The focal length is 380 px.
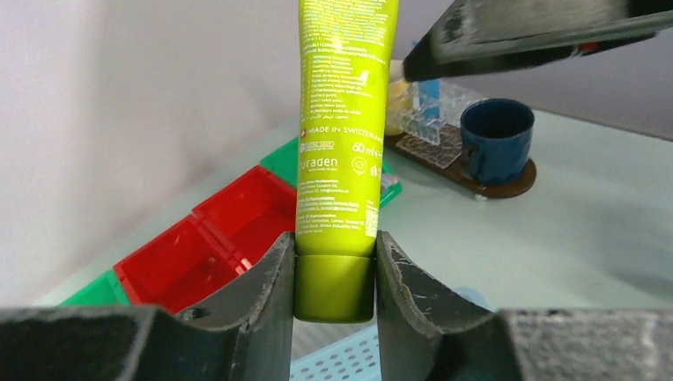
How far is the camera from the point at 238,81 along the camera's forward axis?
730 mm

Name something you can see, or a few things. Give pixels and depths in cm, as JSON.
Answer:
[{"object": "tray", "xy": [516, 183], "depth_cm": 50.4}, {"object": "yellow-green tube", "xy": [347, 114], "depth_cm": 13.8}]

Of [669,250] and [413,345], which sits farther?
[669,250]

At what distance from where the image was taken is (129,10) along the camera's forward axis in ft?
1.864

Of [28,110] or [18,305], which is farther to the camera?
[18,305]

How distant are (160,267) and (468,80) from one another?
2.229 feet

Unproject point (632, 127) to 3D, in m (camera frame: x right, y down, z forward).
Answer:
(0.503, -0.108, 0.629)

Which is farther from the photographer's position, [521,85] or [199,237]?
[521,85]

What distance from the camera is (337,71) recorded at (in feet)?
0.464

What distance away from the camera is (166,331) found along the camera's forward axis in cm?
3.9

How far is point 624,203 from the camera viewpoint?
47.2 cm

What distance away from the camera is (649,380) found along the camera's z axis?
30mm

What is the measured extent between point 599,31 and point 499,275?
0.370 m

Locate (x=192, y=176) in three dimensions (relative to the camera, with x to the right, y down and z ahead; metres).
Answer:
(-0.276, -0.027, 0.730)

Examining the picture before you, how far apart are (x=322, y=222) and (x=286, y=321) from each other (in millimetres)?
45

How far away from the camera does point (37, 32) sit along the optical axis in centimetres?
50.5

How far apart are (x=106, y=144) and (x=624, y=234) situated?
741 millimetres

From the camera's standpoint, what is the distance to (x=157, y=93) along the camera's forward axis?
0.635 metres
